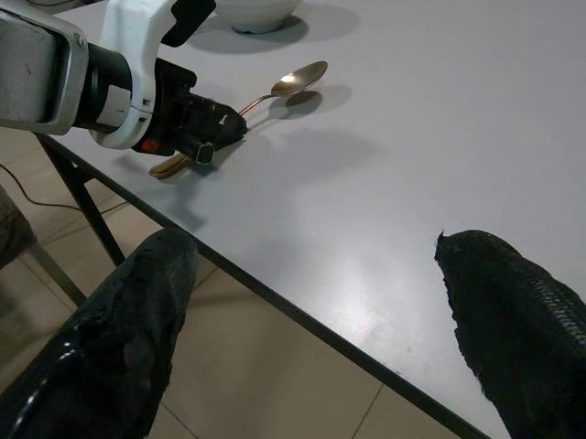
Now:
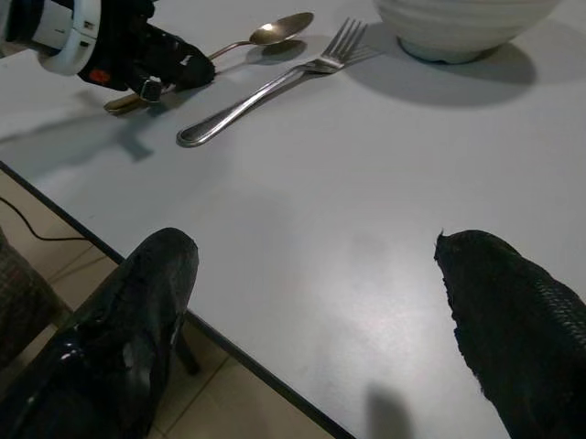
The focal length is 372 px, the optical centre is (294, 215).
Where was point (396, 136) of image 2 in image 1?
[184, 63]
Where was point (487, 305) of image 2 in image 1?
on the gripper
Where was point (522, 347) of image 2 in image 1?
on the gripper
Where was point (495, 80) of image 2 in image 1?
[269, 38]
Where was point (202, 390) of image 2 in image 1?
hidden
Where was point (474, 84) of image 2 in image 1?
[254, 40]
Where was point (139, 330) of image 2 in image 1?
on the gripper
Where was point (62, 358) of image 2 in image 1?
on the gripper
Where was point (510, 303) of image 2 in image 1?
on the gripper
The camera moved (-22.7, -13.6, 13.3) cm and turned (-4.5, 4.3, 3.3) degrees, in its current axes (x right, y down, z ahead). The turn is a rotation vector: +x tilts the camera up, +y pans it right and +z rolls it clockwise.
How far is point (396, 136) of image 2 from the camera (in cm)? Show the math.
Match in image 1: (184, 63)
Lens distortion: small
Without the rotation = (184, 63) rotated by (4.5, -4.3, -3.3) degrees = (138, 31)
Shift in x = 138 - 396 = -258 px
Pixels from centre = 138 - 294 = -156 px
Depth = (focal length · move right - pixels from centre · move ahead) / shift = (372 · (-22.7) - (-156) · 13.3) / (-258) = (-8444.4 - (-2074.8)) / (-258) = -6369.6 / (-258) = 24.7 cm
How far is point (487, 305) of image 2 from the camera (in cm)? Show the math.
Match in image 1: it moves with the camera, so can't triangulate
Depth by eye ≈ 7.5 cm
